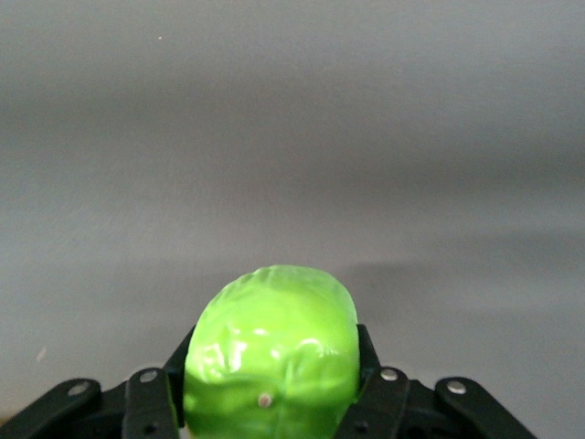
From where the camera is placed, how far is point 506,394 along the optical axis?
0.249 m

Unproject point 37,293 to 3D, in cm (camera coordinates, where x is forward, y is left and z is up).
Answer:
(26.3, 19.3, -5.4)

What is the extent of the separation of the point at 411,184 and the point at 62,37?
0.910 feet

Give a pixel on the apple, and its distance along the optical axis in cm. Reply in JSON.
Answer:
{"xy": [271, 351], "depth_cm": 10.2}

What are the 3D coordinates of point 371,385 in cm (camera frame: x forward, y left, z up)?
(11.0, -2.4, -5.1)

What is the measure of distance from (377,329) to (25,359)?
264mm

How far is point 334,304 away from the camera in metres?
0.119

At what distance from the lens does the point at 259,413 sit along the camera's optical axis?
102 mm

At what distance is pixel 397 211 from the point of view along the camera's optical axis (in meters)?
0.250

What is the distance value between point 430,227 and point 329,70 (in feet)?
0.434

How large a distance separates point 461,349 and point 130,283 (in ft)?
0.801

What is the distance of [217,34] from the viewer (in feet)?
0.833

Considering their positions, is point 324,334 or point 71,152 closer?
point 324,334

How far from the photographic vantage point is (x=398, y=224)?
251 millimetres

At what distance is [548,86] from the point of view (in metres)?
0.245

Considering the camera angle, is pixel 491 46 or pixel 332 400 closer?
pixel 332 400

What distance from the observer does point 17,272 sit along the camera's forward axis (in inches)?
10.37
